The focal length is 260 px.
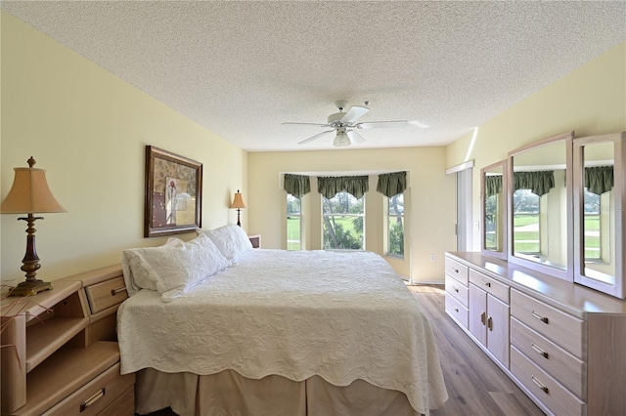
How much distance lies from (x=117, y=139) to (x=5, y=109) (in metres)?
0.75

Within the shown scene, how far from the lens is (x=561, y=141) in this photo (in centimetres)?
208

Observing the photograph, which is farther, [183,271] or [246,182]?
[246,182]

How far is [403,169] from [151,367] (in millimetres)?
4328

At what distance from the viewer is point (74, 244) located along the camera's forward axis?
6.07 ft

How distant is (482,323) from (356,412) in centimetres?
159

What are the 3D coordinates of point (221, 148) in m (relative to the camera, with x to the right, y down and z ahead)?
(-1.39, -0.90, 3.98)

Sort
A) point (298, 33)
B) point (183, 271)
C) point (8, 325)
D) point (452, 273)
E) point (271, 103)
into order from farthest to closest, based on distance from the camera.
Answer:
point (452, 273) → point (271, 103) → point (183, 271) → point (298, 33) → point (8, 325)

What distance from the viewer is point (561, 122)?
7.08 ft

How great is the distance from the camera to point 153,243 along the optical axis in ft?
8.52

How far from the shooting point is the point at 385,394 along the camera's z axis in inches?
63.8

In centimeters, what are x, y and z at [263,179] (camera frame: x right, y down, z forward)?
(-95, -55, 503)

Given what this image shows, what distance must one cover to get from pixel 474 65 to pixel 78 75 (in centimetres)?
287

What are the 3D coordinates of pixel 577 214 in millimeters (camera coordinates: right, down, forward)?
(1934, 46, 1922)

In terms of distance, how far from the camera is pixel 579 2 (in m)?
1.37

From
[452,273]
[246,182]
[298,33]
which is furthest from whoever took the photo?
[246,182]

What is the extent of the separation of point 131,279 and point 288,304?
119cm

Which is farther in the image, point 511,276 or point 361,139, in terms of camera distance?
point 361,139

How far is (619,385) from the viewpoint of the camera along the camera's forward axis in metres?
1.42

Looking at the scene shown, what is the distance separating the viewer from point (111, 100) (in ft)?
6.97

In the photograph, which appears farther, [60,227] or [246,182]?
[246,182]

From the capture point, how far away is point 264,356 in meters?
1.66

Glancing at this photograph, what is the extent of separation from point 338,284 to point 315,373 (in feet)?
2.06
